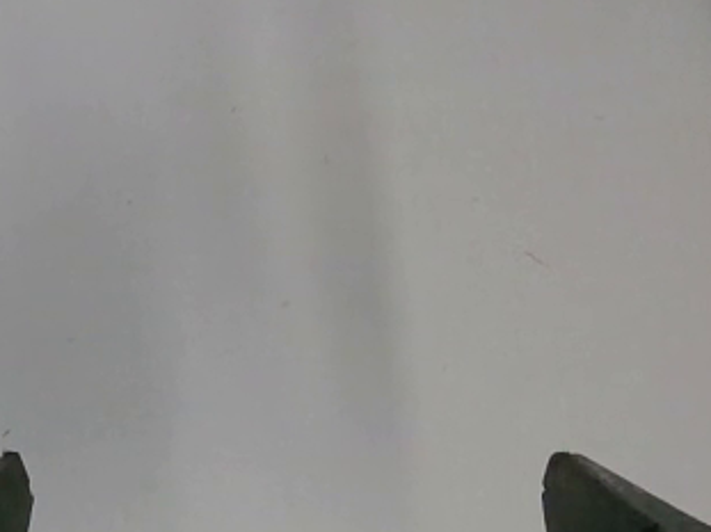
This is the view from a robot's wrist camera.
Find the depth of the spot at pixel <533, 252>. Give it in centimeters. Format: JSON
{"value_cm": 31.5}
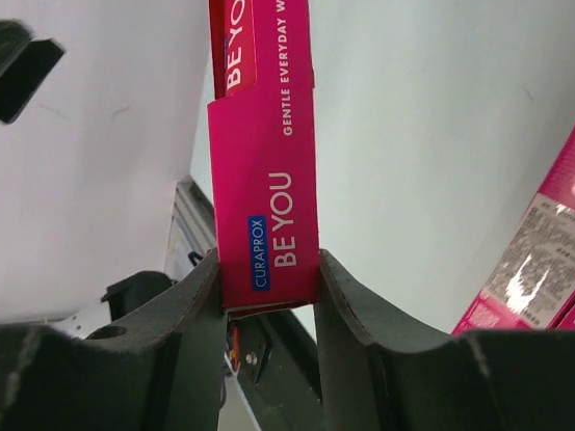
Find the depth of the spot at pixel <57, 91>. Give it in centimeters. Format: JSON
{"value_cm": 58.9}
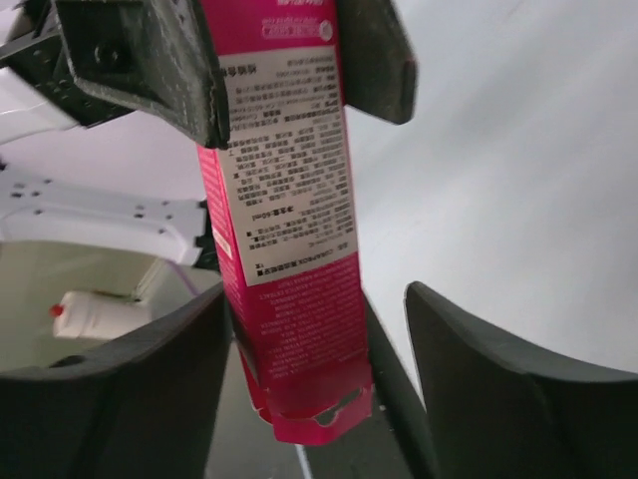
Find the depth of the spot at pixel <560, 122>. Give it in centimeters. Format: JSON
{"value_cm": 33.9}
